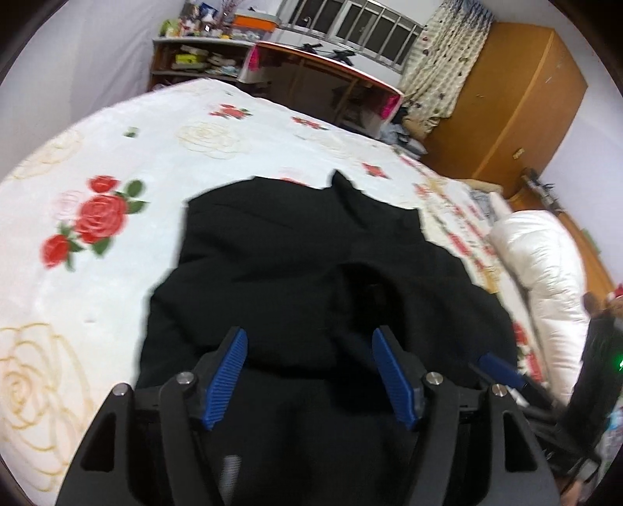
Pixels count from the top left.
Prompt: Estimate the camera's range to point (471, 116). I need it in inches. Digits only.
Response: 43.7

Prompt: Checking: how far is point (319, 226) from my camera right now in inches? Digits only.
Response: 12.6

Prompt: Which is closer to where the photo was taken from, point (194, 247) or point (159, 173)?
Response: point (194, 247)

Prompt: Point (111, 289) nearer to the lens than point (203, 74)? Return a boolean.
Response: True

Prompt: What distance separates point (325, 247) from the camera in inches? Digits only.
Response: 10.4

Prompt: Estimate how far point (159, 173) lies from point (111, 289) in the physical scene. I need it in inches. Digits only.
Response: 9.0

